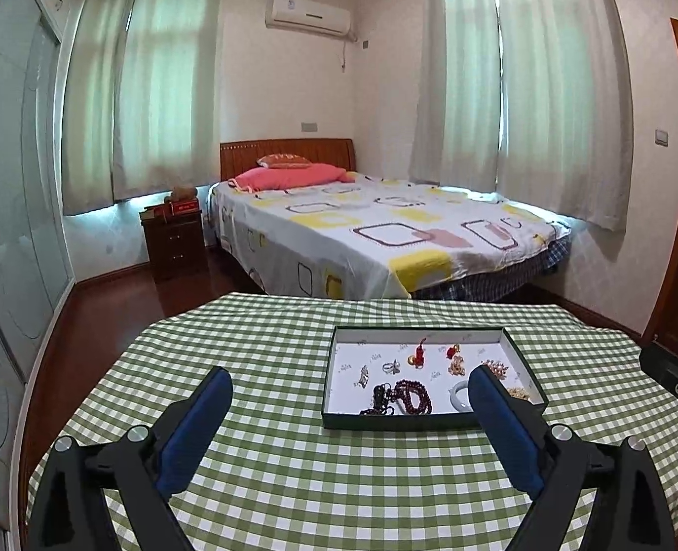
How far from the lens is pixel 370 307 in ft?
2.246

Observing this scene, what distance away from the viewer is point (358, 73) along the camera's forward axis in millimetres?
2626

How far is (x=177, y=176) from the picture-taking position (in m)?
2.083

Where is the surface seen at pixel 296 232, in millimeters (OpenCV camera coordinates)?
(-155, -155, 1090)

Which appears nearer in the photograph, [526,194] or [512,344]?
[512,344]

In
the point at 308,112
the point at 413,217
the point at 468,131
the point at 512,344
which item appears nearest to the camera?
the point at 512,344

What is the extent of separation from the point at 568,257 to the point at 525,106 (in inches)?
38.31

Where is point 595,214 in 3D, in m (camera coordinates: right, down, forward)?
(1.422, -0.360, 1.222)

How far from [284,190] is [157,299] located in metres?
1.163

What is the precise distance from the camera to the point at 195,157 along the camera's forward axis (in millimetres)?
2112

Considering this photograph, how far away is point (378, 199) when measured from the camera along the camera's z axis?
1630 millimetres

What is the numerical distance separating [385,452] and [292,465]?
118 mm

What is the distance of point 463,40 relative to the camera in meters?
1.538

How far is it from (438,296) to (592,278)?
135.2 cm

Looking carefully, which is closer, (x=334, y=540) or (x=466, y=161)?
(x=334, y=540)

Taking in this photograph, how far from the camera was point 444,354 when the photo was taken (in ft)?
1.682

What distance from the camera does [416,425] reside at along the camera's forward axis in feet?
1.166

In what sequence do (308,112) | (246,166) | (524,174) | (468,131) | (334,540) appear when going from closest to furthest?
(334,540) → (524,174) → (468,131) → (246,166) → (308,112)

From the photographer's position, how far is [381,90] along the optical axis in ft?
8.064

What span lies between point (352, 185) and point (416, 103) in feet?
3.090

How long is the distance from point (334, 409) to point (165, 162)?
2358 mm

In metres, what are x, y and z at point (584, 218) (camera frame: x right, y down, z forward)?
(1.406, -0.344, 1.307)
